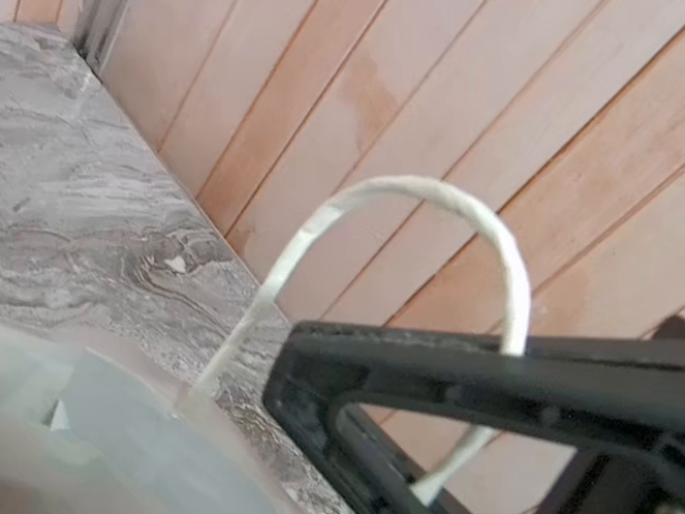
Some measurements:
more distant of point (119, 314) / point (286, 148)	point (286, 148)
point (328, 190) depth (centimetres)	70.0
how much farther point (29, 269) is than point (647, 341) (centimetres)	36.9
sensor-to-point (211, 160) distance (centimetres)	76.1
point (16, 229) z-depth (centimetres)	53.5
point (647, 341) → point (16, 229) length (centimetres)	50.8
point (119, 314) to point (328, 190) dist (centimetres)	24.8
